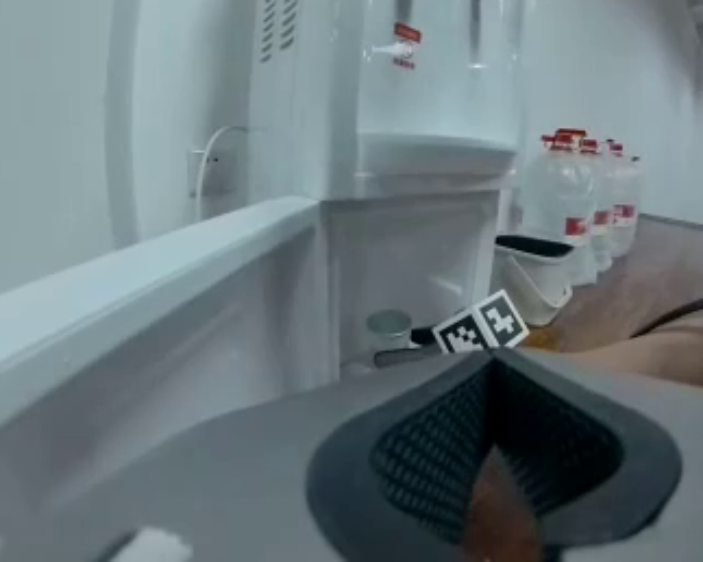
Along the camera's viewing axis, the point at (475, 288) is 48 centimetres out.
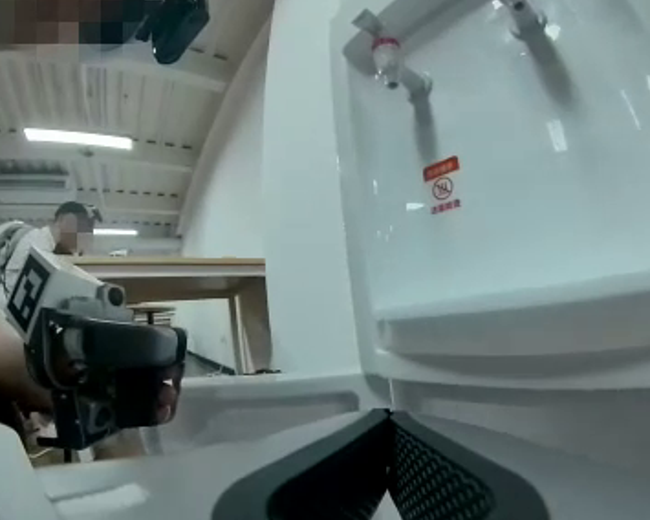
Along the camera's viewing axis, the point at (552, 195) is 15 centimetres out.
